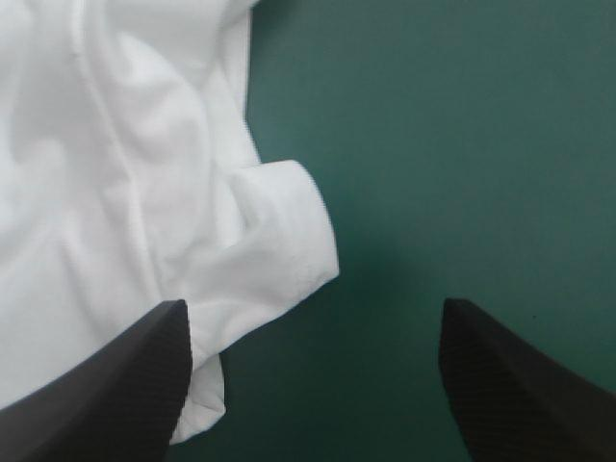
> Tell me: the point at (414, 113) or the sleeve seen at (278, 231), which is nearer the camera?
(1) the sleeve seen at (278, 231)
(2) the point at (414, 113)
1
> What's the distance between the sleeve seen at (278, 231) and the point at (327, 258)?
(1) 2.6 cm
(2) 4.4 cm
1
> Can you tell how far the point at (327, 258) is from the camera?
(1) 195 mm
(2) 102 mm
1
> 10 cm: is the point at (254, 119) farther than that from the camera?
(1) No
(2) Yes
2
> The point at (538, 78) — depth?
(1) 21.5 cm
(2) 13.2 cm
1
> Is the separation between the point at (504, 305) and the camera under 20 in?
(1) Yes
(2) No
1
